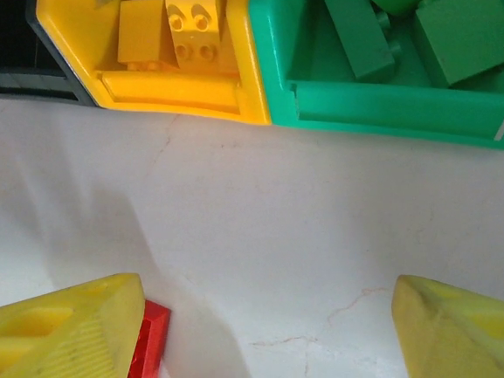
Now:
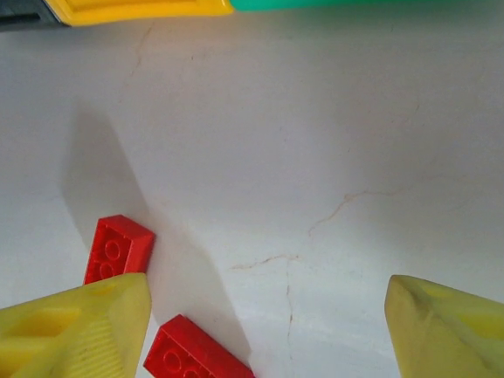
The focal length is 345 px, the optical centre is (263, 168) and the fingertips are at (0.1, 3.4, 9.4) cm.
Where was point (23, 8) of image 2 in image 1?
[59, 87]
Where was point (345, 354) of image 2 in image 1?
out of view
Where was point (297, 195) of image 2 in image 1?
[318, 285]
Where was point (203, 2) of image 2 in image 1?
[245, 115]
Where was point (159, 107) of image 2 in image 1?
[186, 187]
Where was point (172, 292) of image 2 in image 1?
[191, 365]
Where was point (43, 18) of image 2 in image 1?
[80, 100]
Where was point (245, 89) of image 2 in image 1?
[273, 182]
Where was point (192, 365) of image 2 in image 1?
out of view
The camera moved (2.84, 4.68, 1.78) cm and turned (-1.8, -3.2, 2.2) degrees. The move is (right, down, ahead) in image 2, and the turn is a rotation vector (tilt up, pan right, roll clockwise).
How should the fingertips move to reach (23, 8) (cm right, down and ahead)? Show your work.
In image 1: (59, 87)
Lens distortion: small
With the camera's turn undone = (59, 87) rotated by (1.8, 3.2, -2.2) degrees = (80, 86)
Shift in y = 86 - 8 = 78 px
Pixels from centre = 86 - 168 = -82 px
Depth = (focal length * move down - pixels from centre * move ahead) / shift = (345 * 4.68 - (-82) * 1.78) / 78 = (1614.6 - (-145.96)) / 78 = 1760.56 / 78 = 22.6 cm
Right of the camera: about -16.0 cm
Down from the camera: about -10.7 cm
From the fingertips = (right, down, depth) - fingertips = (-16.0, -10.7, 22.6) - (0.1, 3.4, 9.4) = (-16.1, -14.1, 13.2) cm
Is that point where the fingertips would close? no
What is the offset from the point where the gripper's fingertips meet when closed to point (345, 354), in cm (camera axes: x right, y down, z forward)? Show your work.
In image 1: out of view, so can't triangulate
Depth: about 18.0 cm
Right of the camera = (x - centre x) * depth / focal length = (345 - 263) * 18.0 / 345 = 4.3 cm
Down from the camera = (y - centre y) * depth / focal length = (354 - 168) * 18.0 / 345 = 9.7 cm
From the fingertips = (right, down, depth) - fingertips = (4.3, 9.7, 18.0) - (0.1, 3.4, 9.4) = (4.2, 6.3, 8.6) cm
Is that point where the fingertips would close? no
